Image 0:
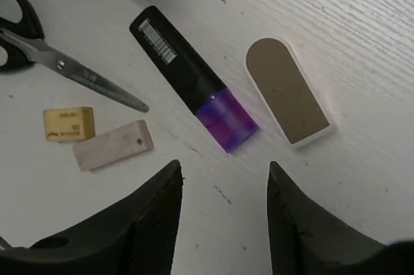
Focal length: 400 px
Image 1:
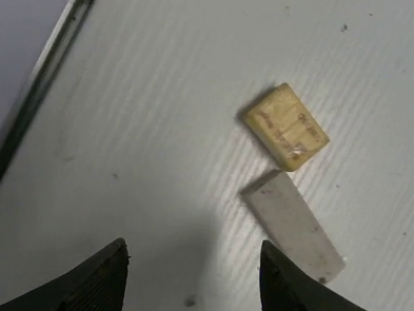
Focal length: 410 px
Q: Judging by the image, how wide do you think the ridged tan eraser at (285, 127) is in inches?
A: 1.3 in
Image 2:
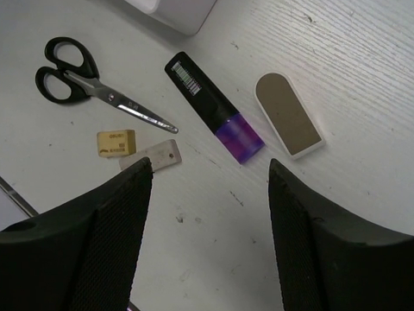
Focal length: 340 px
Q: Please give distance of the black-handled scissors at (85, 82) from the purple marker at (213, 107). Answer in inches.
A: 5.3 in
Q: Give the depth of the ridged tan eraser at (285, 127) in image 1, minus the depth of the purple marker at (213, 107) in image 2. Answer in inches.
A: -3.8 in
